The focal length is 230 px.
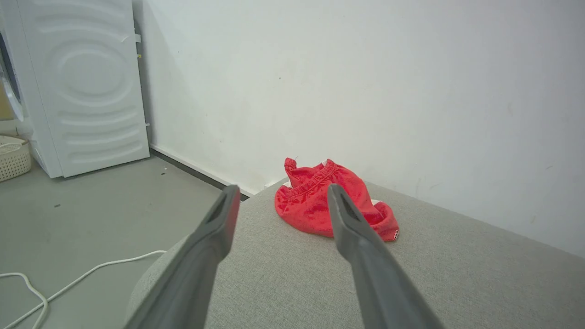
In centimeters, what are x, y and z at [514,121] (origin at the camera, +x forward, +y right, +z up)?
(48.4, 49.5, 9.5)

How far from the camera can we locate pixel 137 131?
125.4 cm

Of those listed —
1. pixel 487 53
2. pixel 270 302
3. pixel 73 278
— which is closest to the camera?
pixel 270 302

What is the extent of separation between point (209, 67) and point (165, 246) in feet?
2.397

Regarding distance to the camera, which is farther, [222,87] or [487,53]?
[222,87]

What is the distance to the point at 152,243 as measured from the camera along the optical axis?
2.630 feet

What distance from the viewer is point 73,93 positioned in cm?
95.6

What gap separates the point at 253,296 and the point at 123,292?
1.979 ft

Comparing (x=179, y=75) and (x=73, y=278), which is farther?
(x=179, y=75)

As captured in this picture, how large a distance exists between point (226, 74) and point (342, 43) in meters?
0.496

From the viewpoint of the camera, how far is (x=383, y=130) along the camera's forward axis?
0.651 metres

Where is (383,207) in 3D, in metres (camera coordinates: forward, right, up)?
(0.383, 0.152, -0.074)

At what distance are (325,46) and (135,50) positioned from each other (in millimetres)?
1031

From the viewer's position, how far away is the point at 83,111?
3.316 ft

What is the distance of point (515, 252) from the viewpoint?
0.349 m

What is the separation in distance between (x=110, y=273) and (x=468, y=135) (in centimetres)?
107.5

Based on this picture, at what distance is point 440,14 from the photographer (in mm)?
499

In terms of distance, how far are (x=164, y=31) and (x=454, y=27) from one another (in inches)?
46.16

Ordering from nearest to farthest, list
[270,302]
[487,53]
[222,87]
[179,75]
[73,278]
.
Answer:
[270,302], [487,53], [73,278], [222,87], [179,75]

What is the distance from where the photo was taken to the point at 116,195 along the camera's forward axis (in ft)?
3.420

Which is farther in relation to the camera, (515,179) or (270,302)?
(515,179)

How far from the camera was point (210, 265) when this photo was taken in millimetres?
69

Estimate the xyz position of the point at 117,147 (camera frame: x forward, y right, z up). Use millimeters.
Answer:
(1196, -952, 93)
